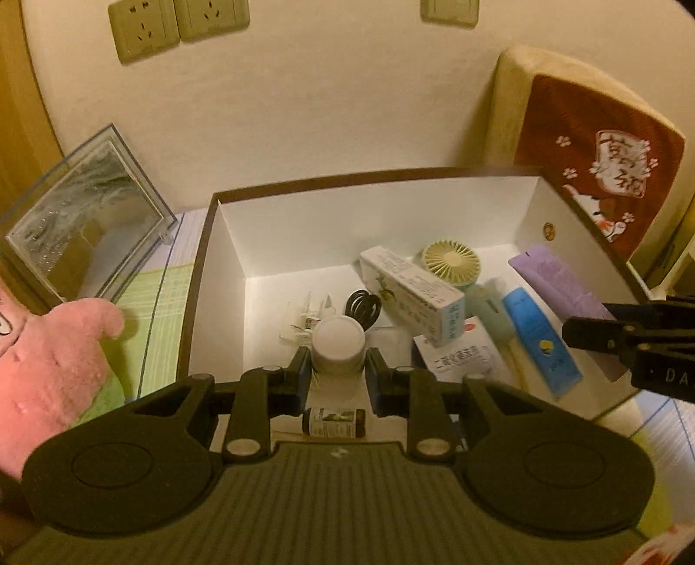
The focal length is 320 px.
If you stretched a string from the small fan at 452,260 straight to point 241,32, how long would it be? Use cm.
about 35.4 cm
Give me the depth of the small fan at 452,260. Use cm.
about 31.5 cm
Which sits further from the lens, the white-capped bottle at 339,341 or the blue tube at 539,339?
the blue tube
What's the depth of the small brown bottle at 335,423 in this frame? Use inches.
about 8.6 in
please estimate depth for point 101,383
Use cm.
about 20.7 cm
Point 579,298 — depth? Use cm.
about 16.1 cm
